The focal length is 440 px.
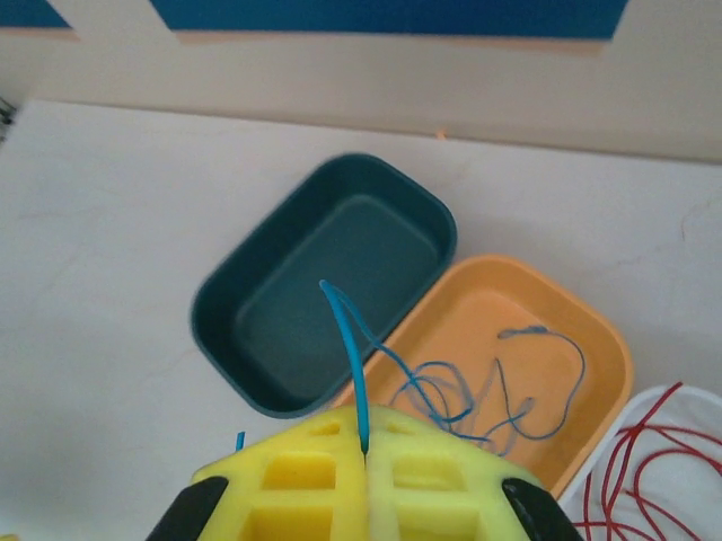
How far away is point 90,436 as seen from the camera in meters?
0.454

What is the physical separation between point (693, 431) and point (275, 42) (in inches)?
19.87

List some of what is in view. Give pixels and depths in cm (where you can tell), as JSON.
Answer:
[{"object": "blue cable", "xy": [353, 361]}, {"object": "orange tray", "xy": [496, 295], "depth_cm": 41.9}, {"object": "teal tray", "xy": [339, 242], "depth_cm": 47.4}]

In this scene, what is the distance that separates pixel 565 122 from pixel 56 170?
63.2cm

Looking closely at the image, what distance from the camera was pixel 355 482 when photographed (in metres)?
0.063

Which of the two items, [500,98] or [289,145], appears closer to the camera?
[500,98]

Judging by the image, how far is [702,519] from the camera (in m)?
0.337

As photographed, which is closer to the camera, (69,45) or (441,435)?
(441,435)

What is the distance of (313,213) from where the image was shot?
468 mm

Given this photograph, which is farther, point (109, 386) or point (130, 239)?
point (130, 239)

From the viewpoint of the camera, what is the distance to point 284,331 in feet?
1.483

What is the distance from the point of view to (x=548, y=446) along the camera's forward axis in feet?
1.205

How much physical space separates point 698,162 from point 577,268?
0.558 ft

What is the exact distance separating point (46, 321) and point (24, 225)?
0.147 meters

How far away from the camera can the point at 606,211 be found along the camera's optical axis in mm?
435

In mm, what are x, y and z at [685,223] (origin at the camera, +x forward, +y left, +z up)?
(417, -310, 45)

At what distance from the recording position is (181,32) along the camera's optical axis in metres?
0.449

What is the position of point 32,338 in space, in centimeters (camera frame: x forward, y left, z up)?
(50.8, 37.8, -7.9)
